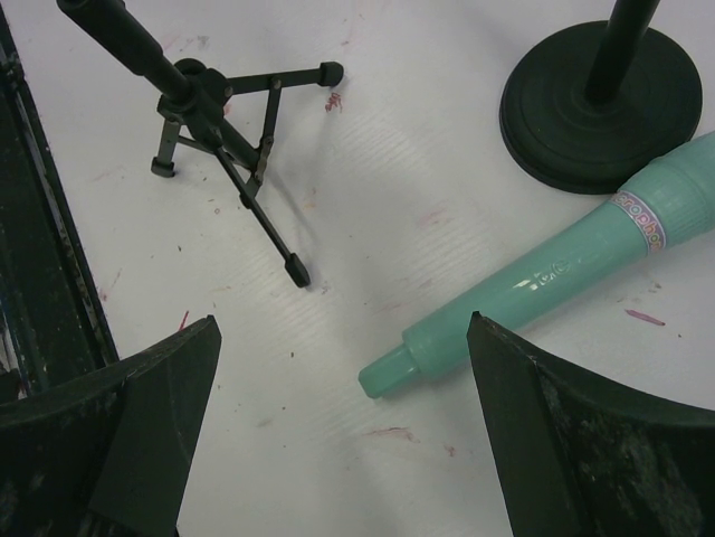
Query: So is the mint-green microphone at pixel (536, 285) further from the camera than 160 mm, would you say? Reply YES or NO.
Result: YES
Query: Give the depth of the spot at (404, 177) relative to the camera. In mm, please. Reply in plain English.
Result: The spot at (404, 177) is at a depth of 293 mm.
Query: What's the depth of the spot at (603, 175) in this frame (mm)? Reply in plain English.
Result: The distance between the lens and the spot at (603, 175) is 247 mm.
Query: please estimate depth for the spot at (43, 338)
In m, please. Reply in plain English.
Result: The distance between the lens and the spot at (43, 338) is 0.343 m.
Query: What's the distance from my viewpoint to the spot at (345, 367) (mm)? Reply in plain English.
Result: The spot at (345, 367) is at a depth of 275 mm.
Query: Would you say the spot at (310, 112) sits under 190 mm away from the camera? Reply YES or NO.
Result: NO
